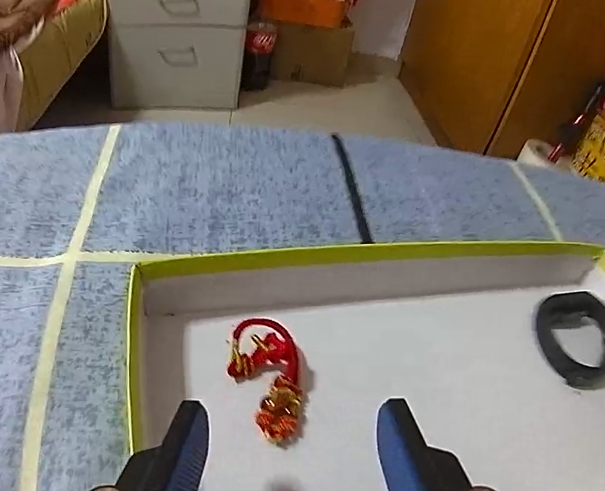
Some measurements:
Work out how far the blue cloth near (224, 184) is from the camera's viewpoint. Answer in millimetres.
265 millimetres
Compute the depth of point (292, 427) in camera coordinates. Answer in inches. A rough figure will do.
6 inches
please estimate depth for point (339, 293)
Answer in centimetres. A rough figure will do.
21 centimetres
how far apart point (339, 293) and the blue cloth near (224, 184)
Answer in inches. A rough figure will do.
4 inches
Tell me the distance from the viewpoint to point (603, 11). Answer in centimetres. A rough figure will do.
77 centimetres
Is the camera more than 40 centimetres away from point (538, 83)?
yes
